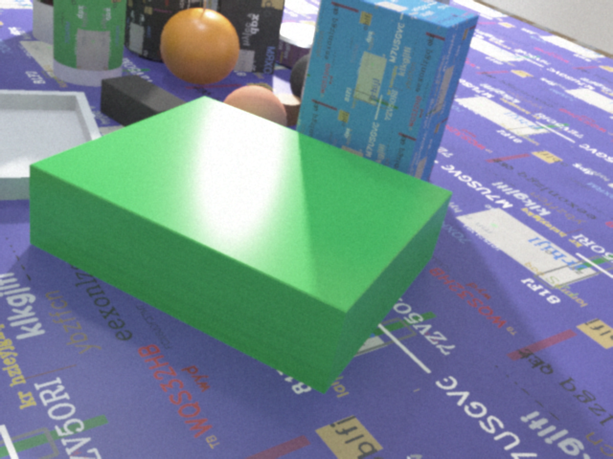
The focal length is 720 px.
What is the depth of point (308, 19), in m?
1.04
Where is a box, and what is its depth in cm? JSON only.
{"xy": [241, 231], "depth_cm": 39.2}
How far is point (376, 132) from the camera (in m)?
0.51
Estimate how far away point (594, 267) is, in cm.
55.1
